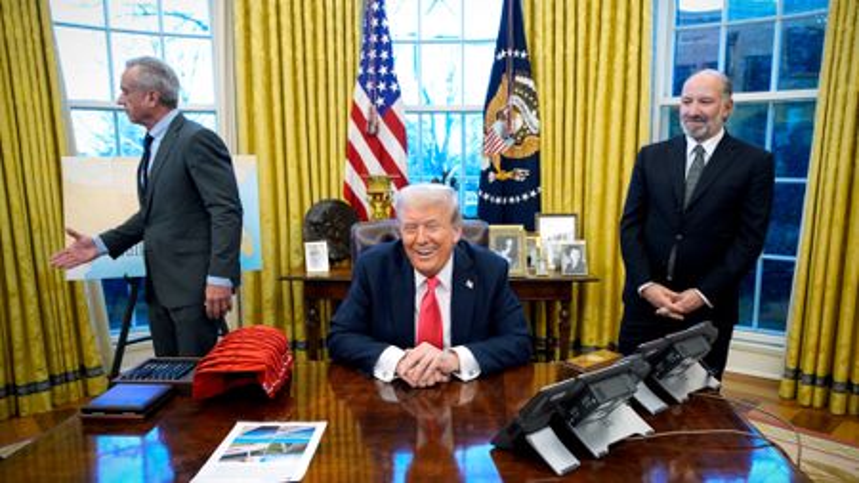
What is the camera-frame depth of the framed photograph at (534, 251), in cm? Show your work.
Opposite edges: (532, 232), (534, 274)
Real span across the line of sight ≈ 23.9 cm
Span in the image = √((534 - 532)² + (274 - 232)²) = 42 px
Focal length ≈ 560 px
Distance from the camera = focal length · real span / span in the image = 560 · 23.9 / 42 = 318.7 cm
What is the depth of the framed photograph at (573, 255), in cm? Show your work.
Opposite edges: (574, 241), (574, 275)
Real span across the line of sight ≈ 19.0 cm
Span in the image = 275 - 241 = 34 px
Distance from the camera = focal length · real span / span in the image = 560 · 19.0 / 34 = 312.9 cm
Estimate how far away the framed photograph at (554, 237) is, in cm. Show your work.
Opposite edges: (555, 214), (555, 269)
Real span across the line of sight ≈ 33.1 cm
Span in the image = 269 - 214 = 55 px
Distance from the camera = focal length · real span / span in the image = 560 · 33.1 / 55 = 337.0 cm
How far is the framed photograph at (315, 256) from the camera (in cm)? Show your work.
Opposite edges: (316, 240), (316, 273)
Real span across the line of sight ≈ 18.7 cm
Span in the image = 273 - 240 = 33 px
Distance from the camera = focal length · real span / span in the image = 560 · 18.7 / 33 = 317.3 cm
